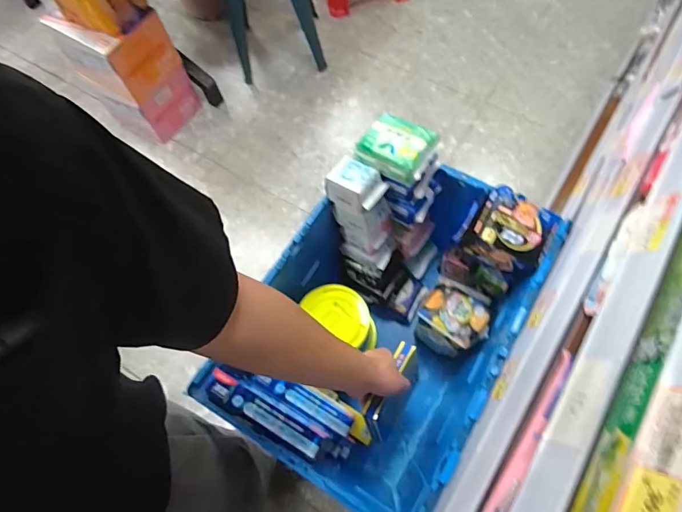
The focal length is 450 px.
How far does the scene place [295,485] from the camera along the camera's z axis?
1.339 metres

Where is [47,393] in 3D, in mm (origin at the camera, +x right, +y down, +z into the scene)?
(-328, 154, 519)

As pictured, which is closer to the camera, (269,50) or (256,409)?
(256,409)

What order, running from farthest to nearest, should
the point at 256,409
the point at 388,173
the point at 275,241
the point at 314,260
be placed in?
the point at 275,241 > the point at 314,260 > the point at 388,173 > the point at 256,409

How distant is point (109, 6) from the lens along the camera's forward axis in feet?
4.807

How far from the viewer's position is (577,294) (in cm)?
53.9

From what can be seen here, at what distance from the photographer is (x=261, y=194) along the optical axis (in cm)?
179.1

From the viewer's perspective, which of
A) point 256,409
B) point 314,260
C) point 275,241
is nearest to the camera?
point 256,409

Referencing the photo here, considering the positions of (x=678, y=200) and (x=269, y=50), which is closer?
(x=678, y=200)

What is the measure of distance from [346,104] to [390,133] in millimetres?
1241

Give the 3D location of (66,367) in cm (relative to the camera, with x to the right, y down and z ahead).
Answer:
(-31.7, 13.0, 53.7)

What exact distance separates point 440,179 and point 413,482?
585mm

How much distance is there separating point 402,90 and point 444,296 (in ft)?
4.371

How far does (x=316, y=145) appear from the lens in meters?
1.894

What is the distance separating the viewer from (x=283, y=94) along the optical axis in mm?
2001

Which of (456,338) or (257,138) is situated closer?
(456,338)

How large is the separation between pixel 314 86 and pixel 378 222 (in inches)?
55.23

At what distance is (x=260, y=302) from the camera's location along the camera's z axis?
48.3cm

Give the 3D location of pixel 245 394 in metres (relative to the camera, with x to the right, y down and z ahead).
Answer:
(-0.149, 0.216, 0.708)

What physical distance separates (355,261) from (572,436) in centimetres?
66.5

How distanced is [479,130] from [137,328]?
68.63 inches

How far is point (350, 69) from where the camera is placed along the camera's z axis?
202.1cm

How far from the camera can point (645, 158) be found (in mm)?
576
